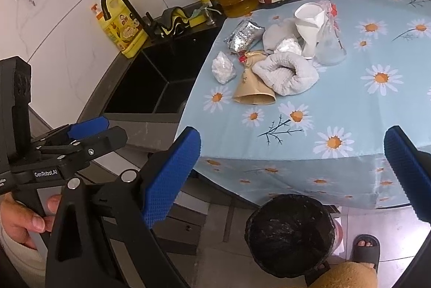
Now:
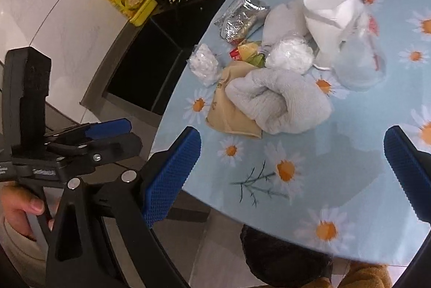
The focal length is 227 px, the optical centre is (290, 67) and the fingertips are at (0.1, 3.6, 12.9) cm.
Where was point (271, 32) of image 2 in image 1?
[270, 41]
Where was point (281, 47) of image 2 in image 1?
[283, 43]
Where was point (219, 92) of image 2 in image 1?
[247, 71]
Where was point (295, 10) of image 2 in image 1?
[285, 26]
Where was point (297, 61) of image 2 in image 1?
[294, 50]
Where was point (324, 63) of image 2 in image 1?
[308, 54]
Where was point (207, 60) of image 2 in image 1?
[225, 61]
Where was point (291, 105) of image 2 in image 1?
[299, 68]
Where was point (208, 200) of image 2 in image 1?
[241, 155]
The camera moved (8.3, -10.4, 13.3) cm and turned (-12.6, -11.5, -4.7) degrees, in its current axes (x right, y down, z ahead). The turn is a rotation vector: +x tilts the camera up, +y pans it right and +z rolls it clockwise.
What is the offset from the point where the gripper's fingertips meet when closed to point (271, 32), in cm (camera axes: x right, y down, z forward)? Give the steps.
Same point in image 1: (270, 41)
Lens distortion: small
With the camera's turn undone = (270, 41) rotated by (12.6, 11.5, 4.7) degrees = (320, -12)
Disparity in x = 320 − 271 = 49 px
Pixels from centre = 320 − 290 = 30 px
Depth = (focal length × move right − pixels from centre × move ahead) ÷ disparity = (227 × 8.3 − 30 × 13.3) ÷ 49 = (1884.1 − 399) ÷ 49 = 1485.1 ÷ 49 = 30.3 cm
Right of the camera = (x − centre x) × depth ÷ focal length = (271 − 290) × 30.3 ÷ 227 = -2.5 cm
Down from the camera = (y − centre y) × depth ÷ focal length = (32 − 67) × 30.3 ÷ 227 = -4.7 cm
From the fingertips = (right, down, depth) − fingertips = (-2.5, -4.7, 30.3) − (0.1, 3.6, 12.9) = (-2.6, -8.3, 17.4) cm
Between the fingers? no
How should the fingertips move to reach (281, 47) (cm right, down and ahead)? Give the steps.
Same point in image 1: (283, 43)
Lens distortion: small
With the camera's turn undone = (283, 43) rotated by (12.6, 11.5, 4.7) degrees = (334, -9)
Disparity in y = -9 − 47 = -56 px
Pixels from centre = -9 − 67 = -76 px
Depth = (focal length × move down − pixels from centre × move ahead) ÷ disparity = (227 × (-10.4) − (-76) × 13.3) ÷ (-56) = (-2360.8 − (-1010.8)) ÷ (-56) = -1350 ÷ (-56) = 24.1 cm
Right of the camera = (x − centre x) × depth ÷ focal length = (281 − 290) × 24.1 ÷ 227 = -1.0 cm
Down from the camera = (y − centre y) × depth ÷ focal length = (47 − 67) × 24.1 ÷ 227 = -2.1 cm
From the fingertips = (right, down, depth) − fingertips = (-1.0, -2.1, 24.1) − (0.1, 3.6, 12.9) = (-1.1, -5.7, 11.2) cm
Between the fingers? no
